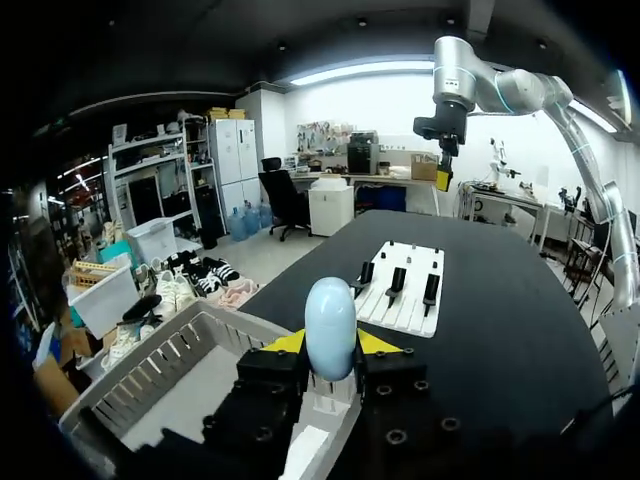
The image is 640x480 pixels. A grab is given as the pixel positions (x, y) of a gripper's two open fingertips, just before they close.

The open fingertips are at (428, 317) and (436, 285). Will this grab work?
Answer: Yes

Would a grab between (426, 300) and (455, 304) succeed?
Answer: No

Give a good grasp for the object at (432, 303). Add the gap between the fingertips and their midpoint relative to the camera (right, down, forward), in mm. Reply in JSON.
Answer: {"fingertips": [[417, 296], [441, 301]], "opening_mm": 42, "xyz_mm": [154, 77, 313]}

